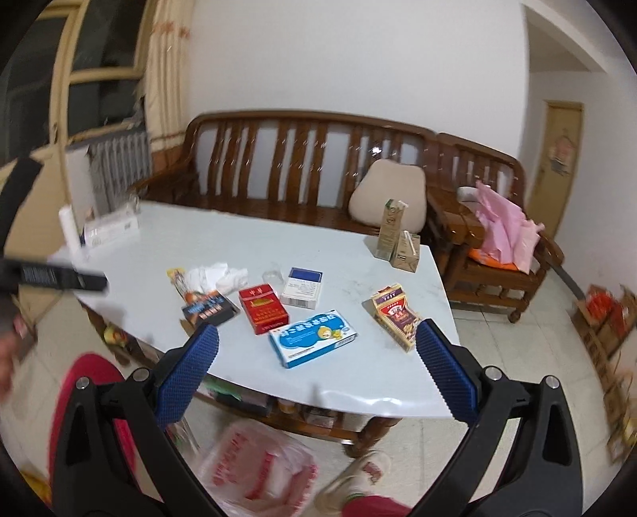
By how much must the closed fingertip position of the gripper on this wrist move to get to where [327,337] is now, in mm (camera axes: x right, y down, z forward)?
(11, 77, 197)

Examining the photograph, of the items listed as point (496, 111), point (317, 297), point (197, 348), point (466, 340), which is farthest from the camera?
point (496, 111)

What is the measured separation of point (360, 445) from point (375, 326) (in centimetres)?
38.7

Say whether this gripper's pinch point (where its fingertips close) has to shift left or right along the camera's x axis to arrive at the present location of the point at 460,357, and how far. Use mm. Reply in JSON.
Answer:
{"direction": "right", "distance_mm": 52}

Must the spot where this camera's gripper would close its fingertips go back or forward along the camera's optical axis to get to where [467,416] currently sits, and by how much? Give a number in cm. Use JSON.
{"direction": "back", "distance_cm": 7.2}

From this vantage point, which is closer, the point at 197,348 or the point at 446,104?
the point at 197,348

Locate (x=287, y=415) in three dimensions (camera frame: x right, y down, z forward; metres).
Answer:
(-0.081, 0.413, 0.532)

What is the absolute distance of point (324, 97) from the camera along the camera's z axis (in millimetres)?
1290

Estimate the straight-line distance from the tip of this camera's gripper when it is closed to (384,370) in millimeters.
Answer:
234

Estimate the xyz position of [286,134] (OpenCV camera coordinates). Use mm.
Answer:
(-202, -762, 1402)

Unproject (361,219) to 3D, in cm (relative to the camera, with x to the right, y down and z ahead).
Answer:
(22.4, -18.7, 126.9)

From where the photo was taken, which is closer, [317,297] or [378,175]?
[317,297]

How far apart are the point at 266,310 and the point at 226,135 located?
1.529m

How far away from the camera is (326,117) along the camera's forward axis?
1301 millimetres

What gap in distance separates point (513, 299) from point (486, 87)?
133.5 cm

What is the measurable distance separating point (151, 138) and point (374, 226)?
58.58 inches

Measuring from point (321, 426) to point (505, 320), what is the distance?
1.237 m

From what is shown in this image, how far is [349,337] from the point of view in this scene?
333mm

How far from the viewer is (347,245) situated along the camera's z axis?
0.603 m

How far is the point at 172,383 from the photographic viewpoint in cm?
6.5

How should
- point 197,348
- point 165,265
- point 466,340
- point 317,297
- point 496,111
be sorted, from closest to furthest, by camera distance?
point 197,348
point 317,297
point 165,265
point 466,340
point 496,111

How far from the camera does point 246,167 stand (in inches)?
58.29

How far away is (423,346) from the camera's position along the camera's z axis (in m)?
0.102

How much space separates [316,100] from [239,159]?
63.3cm

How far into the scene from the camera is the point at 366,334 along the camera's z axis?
0.363 m

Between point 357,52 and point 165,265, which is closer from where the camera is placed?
point 165,265

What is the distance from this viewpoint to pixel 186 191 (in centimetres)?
154.9
